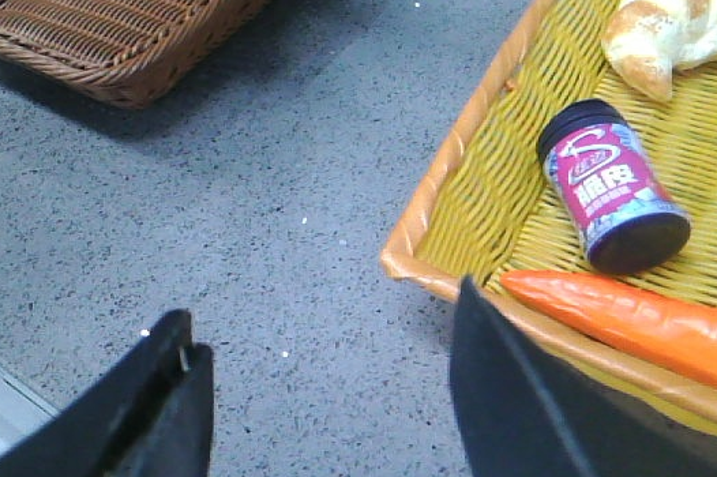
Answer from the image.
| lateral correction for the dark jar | Right |
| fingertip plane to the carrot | 5.4in |
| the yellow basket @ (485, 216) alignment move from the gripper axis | Right 3.2in; down 2.7in |
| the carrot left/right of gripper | Right |
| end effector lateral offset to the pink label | Right 5.3in |
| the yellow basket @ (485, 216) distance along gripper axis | 8.2in |
